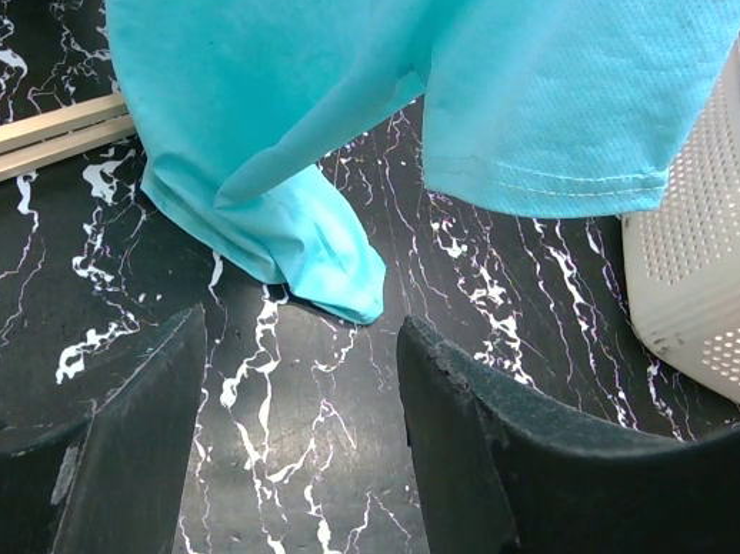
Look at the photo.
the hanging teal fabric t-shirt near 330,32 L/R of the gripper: Right
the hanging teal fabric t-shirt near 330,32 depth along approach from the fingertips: 172mm
